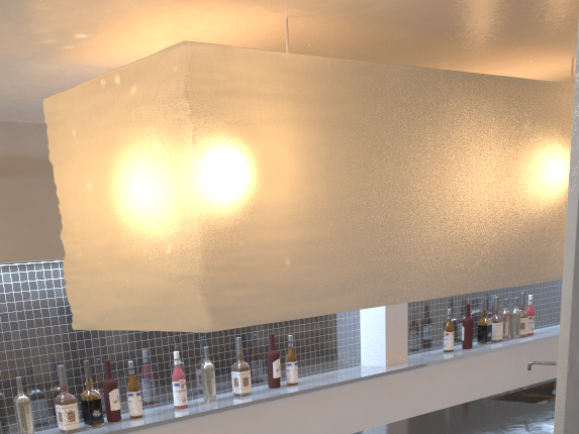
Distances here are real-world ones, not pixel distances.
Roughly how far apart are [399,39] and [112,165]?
64 cm

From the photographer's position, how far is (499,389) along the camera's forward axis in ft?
12.0

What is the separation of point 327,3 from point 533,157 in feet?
2.34

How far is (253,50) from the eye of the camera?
4.94ft

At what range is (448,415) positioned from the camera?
249 centimetres

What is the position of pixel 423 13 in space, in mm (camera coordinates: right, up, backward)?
(223, 314, -1695)

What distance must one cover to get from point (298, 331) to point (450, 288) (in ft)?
4.43

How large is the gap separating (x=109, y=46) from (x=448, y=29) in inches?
24.8

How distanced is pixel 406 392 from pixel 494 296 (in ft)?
3.11

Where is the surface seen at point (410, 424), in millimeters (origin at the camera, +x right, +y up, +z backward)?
(356, -562, -2393)

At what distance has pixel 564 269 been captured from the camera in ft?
2.50

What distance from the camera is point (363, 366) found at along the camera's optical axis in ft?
10.9

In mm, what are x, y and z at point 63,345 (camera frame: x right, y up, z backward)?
(-662, -347, -2469)

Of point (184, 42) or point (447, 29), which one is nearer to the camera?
point (184, 42)

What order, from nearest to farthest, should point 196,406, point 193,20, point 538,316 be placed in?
1. point 193,20
2. point 196,406
3. point 538,316

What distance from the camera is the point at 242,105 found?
1483 mm

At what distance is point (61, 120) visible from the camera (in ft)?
5.51

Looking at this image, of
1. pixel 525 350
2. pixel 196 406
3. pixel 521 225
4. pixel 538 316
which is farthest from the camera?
pixel 538 316

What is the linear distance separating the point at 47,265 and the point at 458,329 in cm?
199

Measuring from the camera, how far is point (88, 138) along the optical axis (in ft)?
5.31

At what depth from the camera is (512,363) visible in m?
3.73

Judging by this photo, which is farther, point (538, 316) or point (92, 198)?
point (538, 316)

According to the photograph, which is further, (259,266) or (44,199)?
(44,199)
